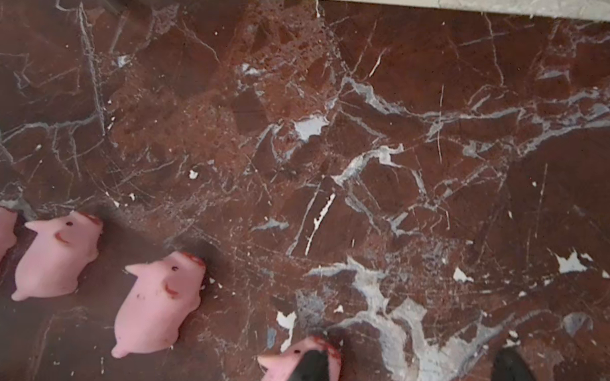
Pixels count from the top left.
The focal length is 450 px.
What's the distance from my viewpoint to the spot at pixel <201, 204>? Around 29 centimetres.
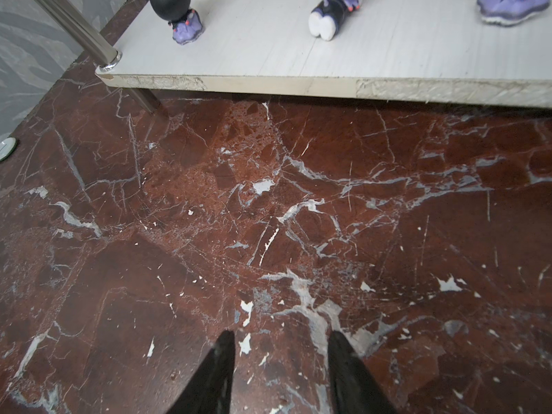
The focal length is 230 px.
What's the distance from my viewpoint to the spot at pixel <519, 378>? Around 12 centimetres.
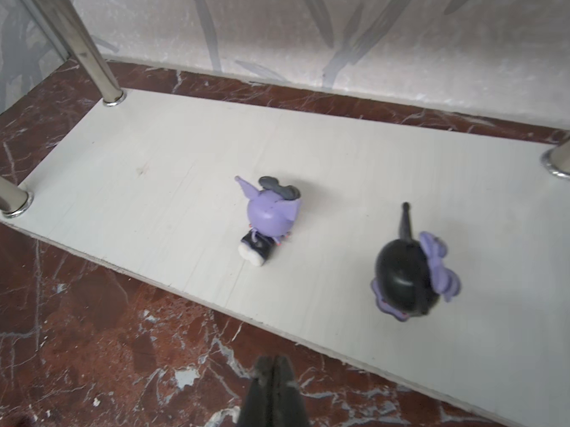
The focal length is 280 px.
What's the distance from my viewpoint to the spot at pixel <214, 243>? Around 23 centimetres.
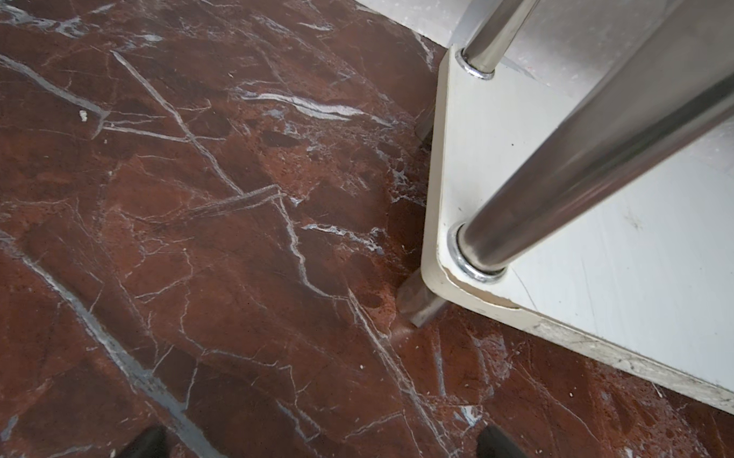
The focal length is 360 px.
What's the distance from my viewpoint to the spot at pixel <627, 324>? Around 19 centimetres.
